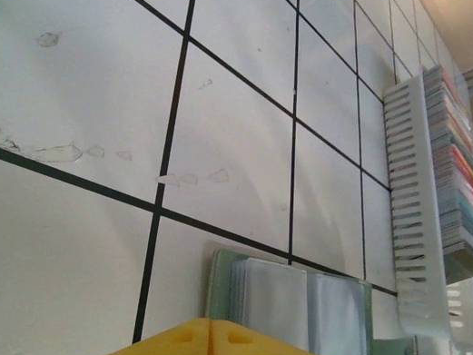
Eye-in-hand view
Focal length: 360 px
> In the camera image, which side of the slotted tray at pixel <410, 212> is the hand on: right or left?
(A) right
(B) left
(B)
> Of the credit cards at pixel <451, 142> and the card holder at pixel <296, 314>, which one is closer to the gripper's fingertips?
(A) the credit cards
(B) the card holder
(B)
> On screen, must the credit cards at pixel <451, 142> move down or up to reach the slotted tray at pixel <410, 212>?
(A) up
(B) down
(B)
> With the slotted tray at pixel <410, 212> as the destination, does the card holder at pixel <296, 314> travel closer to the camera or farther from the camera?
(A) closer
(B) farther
(B)
